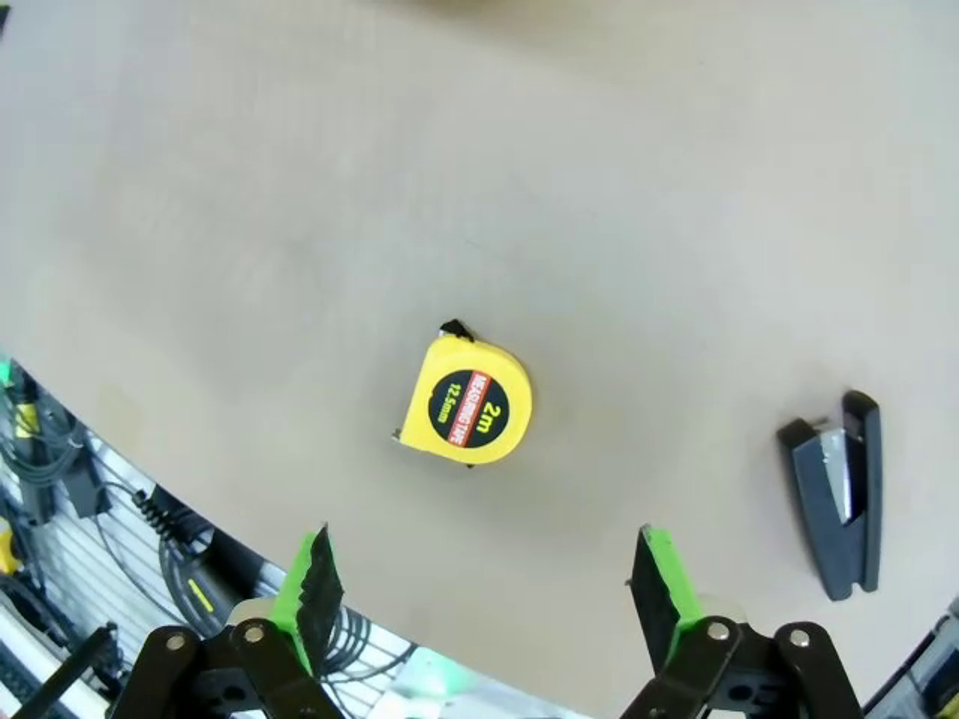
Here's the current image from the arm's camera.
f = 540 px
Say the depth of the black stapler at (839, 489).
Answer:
Approx. 239 millimeters
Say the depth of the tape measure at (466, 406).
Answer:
Approx. 257 millimeters
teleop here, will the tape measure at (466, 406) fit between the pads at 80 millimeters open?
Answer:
Yes
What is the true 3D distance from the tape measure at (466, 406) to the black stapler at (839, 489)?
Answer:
Approx. 202 millimeters
